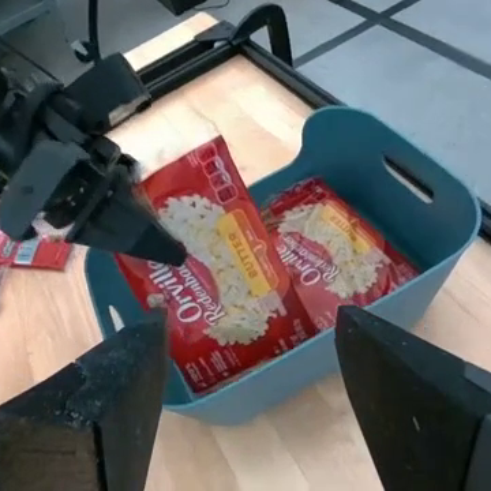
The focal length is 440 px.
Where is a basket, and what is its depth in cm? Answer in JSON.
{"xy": [413, 199], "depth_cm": 36.4}
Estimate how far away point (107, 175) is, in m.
0.272
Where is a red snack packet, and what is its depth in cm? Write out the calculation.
Position in the image: (237, 322)
Edges: (141, 300), (267, 237)
Span in pixels = sqrt((267 - 141)**2 + (300 - 237)**2) = 141 px
Actual span ~ 10.5 cm
Distance = focal length * actual span / span in pixels = 440 * 10.5 / 141 = 32.8 cm
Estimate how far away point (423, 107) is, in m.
1.650
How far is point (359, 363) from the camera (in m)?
0.091
